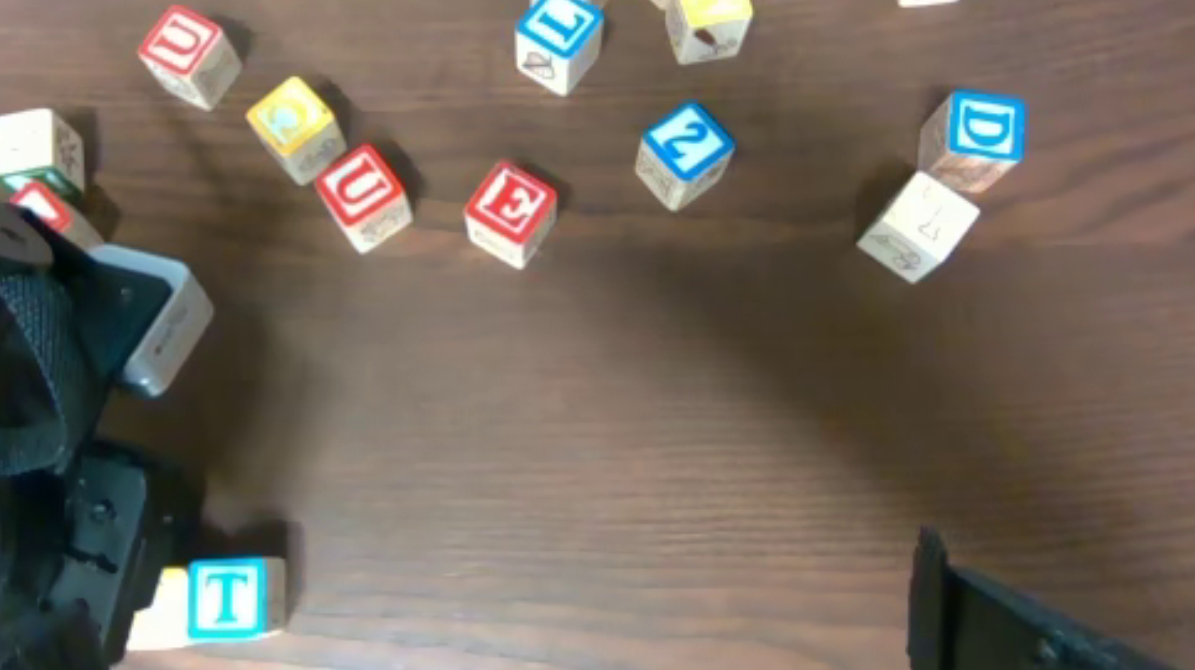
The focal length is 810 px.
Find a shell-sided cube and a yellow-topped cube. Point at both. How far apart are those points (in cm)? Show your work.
Shell-sided cube: pixel (293, 119), depth ≈ 35.8 cm
Yellow-topped cube: pixel (706, 16), depth ≈ 36.2 cm
Difference in the image plane ≈ 19.2 cm
Depth difference = 36.2 - 35.8 = 0.4 cm
Total distance = √(difference in the image plane² + depth difference²) = √(19.2² + 0.4²) = 19.2 cm
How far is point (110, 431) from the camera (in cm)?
35.8
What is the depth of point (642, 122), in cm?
38.4
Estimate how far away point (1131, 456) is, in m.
0.336
